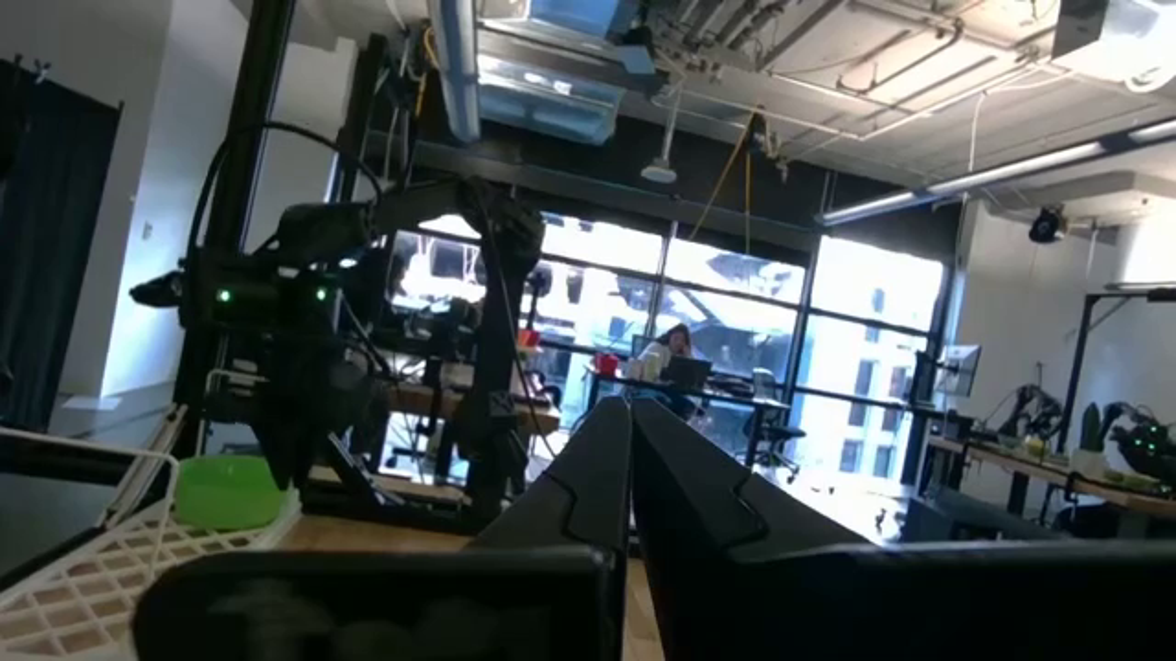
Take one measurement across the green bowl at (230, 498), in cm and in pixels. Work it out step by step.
Real size ≈ 7.8 cm
Edge pixels: (229, 456), (229, 529)
Size in pixels = 529 - 456 = 73 px
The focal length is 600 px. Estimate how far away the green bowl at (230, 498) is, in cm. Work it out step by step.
Distance from the camera = focal length · real size / size in pixels = 600 · 7.8 / 73 = 64.1 cm
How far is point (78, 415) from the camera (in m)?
3.330
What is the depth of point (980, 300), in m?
4.470
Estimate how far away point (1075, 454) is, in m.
2.835
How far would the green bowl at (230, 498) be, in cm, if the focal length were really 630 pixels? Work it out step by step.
Distance from the camera = focal length · real size / size in pixels = 630 · 7.8 / 73 = 67.3 cm
